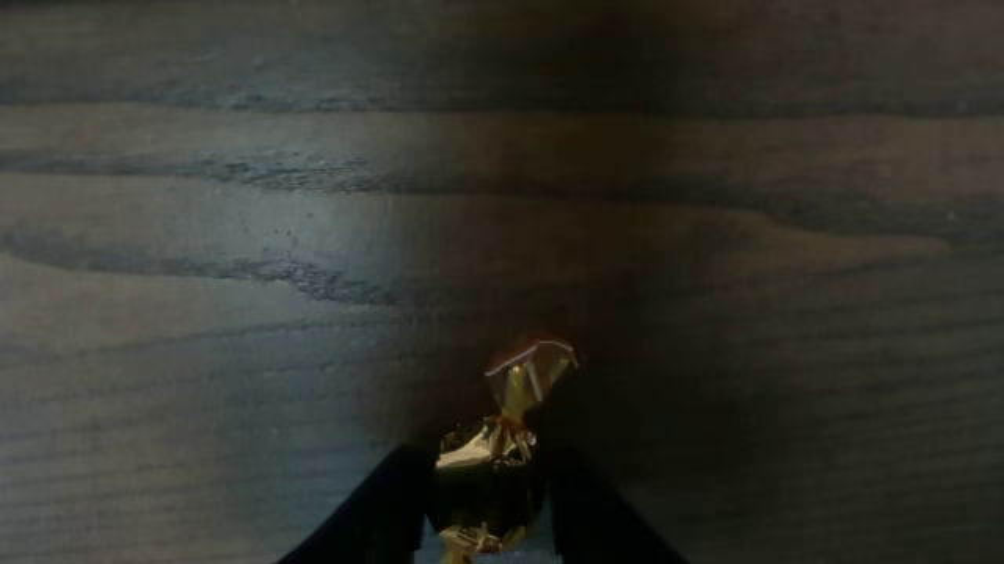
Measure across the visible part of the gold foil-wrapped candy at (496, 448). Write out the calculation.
Physical span ≈ 1.7 cm
Endpoints: (445, 436), (534, 458)
Span in pixels = √((534 - 445)² + (458 - 436)²) = 92 px
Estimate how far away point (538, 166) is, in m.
0.091
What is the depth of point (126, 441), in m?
0.100
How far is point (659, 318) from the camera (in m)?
0.097
